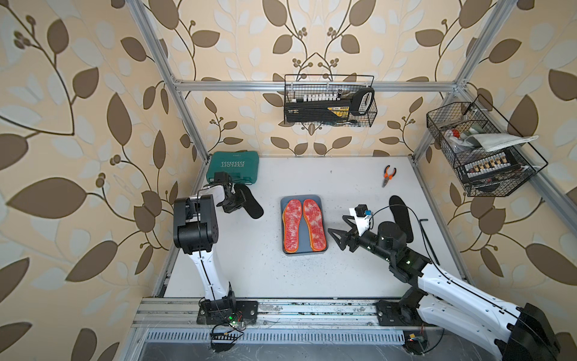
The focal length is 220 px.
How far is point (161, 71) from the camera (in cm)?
87.1
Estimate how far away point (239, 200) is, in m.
0.92
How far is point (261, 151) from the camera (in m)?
1.25
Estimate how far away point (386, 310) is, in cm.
75.3
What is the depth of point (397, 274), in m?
0.59
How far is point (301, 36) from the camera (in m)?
0.81
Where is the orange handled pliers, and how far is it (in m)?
(387, 176), 1.128 m
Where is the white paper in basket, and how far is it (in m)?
(489, 141), 0.653 m
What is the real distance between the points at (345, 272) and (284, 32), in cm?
91.3
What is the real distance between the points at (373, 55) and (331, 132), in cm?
38.9
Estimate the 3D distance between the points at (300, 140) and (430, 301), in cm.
85.8
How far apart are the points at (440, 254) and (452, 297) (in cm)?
44.8
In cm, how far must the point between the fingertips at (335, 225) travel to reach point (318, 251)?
17.9
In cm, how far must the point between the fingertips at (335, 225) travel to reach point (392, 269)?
22.3
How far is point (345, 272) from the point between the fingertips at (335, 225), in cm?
22.3
